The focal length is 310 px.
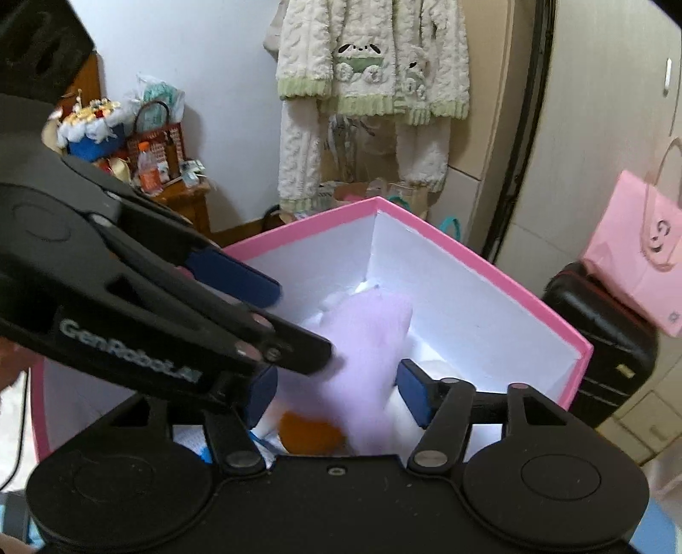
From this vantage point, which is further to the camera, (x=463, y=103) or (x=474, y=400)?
(x=463, y=103)

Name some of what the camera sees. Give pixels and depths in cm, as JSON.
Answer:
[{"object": "plush", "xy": [365, 332], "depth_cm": 14.3}]

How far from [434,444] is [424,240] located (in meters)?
0.20

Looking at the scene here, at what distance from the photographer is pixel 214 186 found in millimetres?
1281

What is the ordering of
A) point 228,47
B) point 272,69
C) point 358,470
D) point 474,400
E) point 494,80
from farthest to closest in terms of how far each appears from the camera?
point 272,69 > point 228,47 > point 494,80 > point 474,400 > point 358,470

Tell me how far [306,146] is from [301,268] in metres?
0.65

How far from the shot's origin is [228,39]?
885 mm

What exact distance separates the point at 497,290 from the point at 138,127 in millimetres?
1174

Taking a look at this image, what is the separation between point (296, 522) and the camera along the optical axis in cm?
4.2

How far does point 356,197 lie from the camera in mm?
1044

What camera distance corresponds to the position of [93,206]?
8.1 cm

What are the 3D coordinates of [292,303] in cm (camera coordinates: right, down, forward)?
(-3.7, 0.6, 27.0)

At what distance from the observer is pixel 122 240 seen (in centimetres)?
7.7

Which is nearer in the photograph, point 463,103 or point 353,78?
point 353,78

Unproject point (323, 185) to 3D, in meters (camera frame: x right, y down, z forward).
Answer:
(-0.043, -0.399, 1.105)

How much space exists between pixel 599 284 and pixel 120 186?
2.854ft

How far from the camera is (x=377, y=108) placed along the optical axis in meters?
0.70

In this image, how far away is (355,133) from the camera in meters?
1.21
